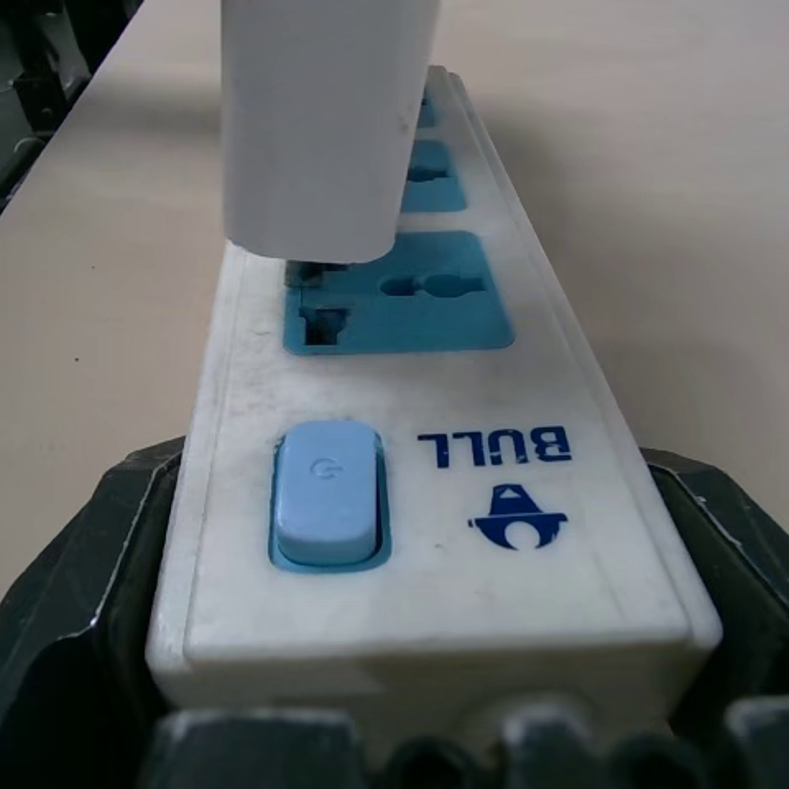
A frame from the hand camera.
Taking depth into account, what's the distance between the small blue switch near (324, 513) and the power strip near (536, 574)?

22 millimeters

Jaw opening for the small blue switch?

11 millimeters

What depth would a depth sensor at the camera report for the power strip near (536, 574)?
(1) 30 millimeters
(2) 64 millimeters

(2)

